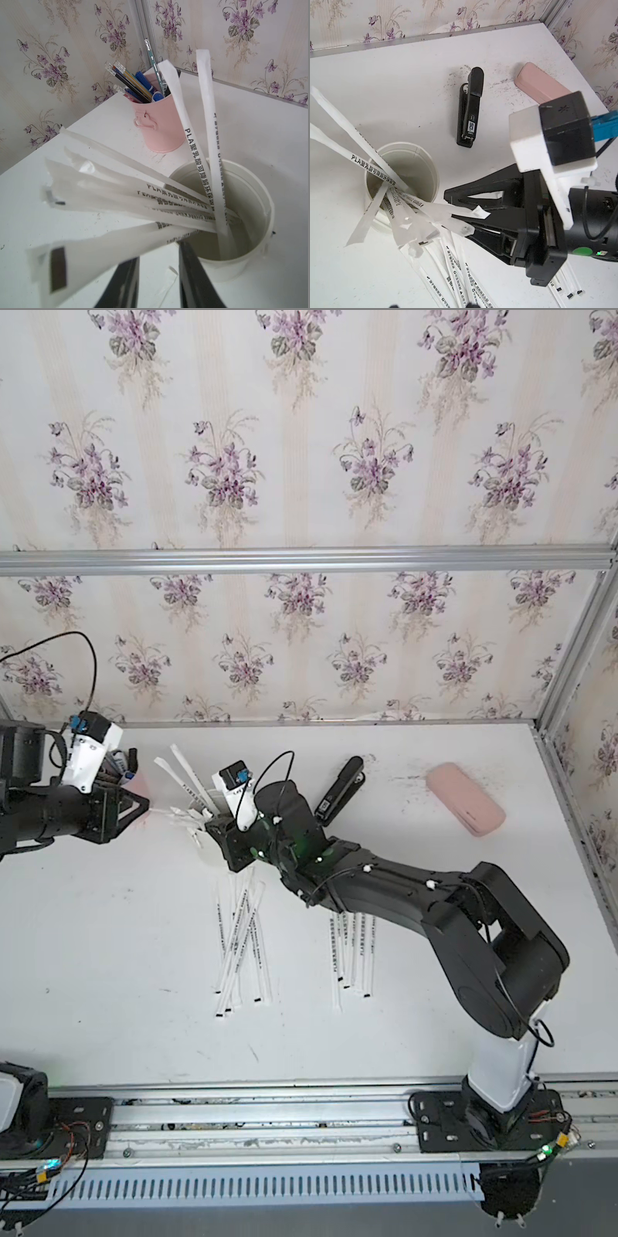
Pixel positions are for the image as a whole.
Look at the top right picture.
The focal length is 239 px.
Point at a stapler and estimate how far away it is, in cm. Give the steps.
Position in the image: (469, 116)
Edge pixels: (463, 146), (474, 67)
Span in pixels = sqrt((474 - 463)^2 + (146 - 67)^2) = 80 px
Real span ≈ 15.2 cm
Distance from the camera = focal length * real span / span in pixels = 239 * 15.2 / 80 = 45.4 cm
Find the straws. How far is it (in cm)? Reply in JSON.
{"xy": [357, 159], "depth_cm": 25.8}
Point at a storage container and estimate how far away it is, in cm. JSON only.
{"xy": [401, 147], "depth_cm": 31.7}
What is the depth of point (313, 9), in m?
0.427
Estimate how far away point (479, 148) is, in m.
0.488
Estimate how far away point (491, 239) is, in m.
0.233
